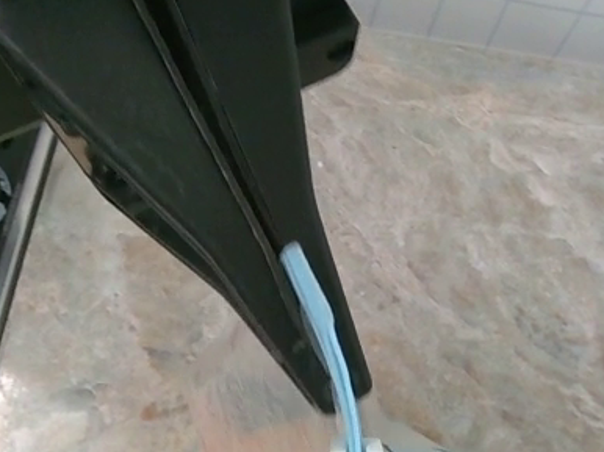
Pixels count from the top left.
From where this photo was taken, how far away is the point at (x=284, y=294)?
The point at (x=284, y=294) sits about 9.8 centimetres away.

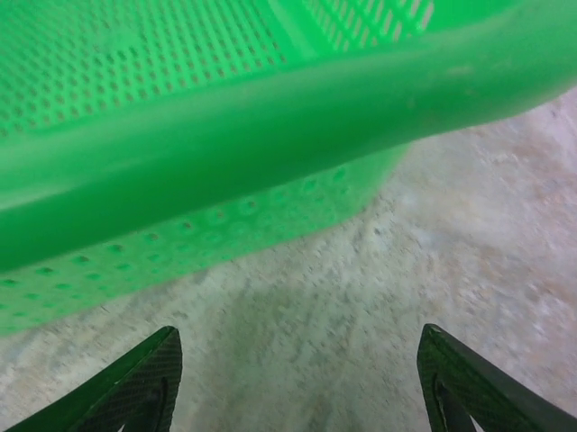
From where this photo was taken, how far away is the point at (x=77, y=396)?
The point at (x=77, y=396) sits about 6.0 centimetres away.

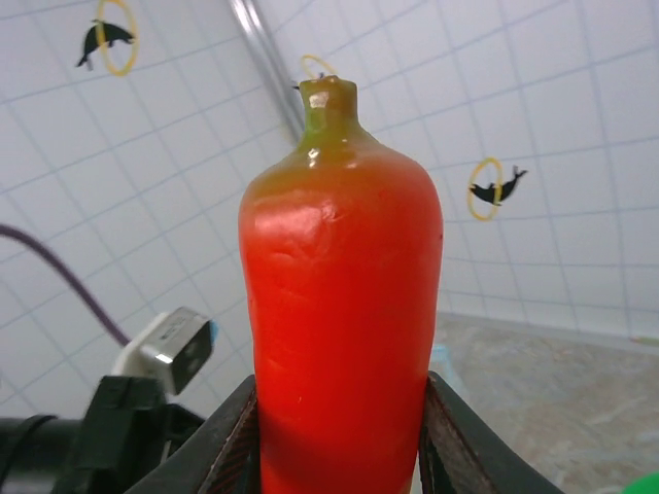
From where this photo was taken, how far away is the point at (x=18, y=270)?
The point at (x=18, y=270) sits about 52.7 centimetres away.

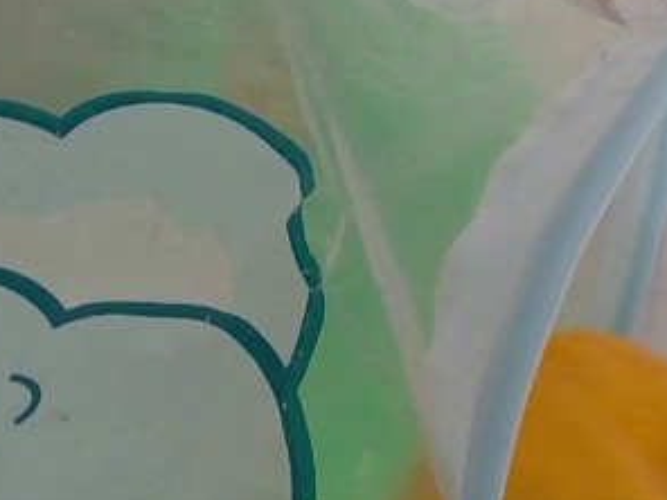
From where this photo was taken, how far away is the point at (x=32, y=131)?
The point at (x=32, y=131) sits about 31.4 centimetres away.

